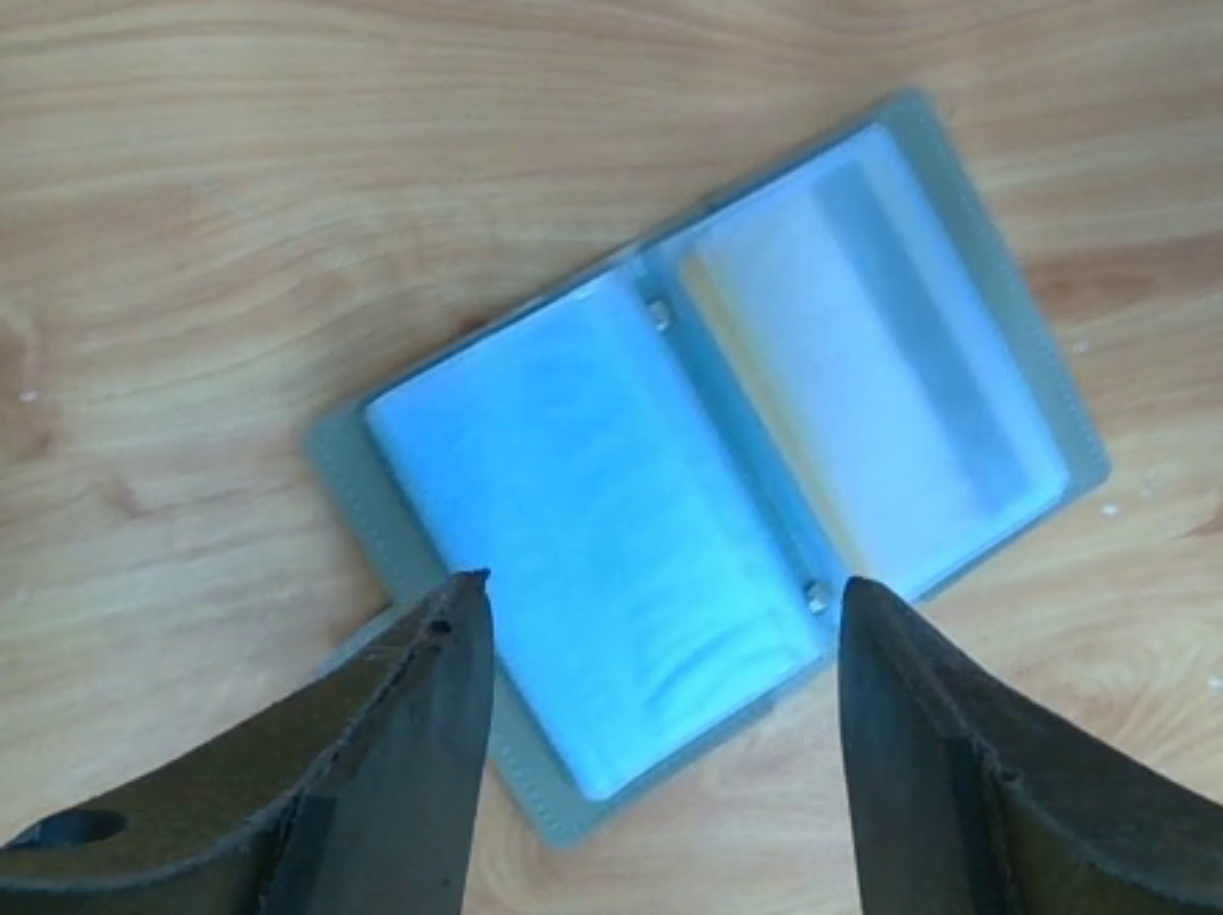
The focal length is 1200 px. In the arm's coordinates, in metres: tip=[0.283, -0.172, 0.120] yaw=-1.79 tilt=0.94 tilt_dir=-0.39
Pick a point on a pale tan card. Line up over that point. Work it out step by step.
Pale tan card: pixel (872, 345)
Going straight down, the gripper lands at: (551, 558)
Error right in the image ≈ 0.071 m
Error up in the image ≈ 0.046 m
Image right, in the arm's axes = (cos(yaw), sin(yaw)) = (cos(-1.79), sin(-1.79)) = (-0.217, -0.976)
Image up, in the arm's axes = (-sin(yaw), cos(yaw)) = (0.976, -0.217)
Move = error right · image right + error up · image up = 0.071 · (-0.217, -0.976) + 0.046 · (0.976, -0.217) = (0.029, -0.079) m
Goal = tip + move = (0.283, -0.172) + (0.029, -0.079) = (0.312, -0.251) m
Distance to move = √(0.029² + (-0.079)²) = 0.084 m
Lined up before the move (within 0.02 m)? 0.084 ≥ 0.02, so no
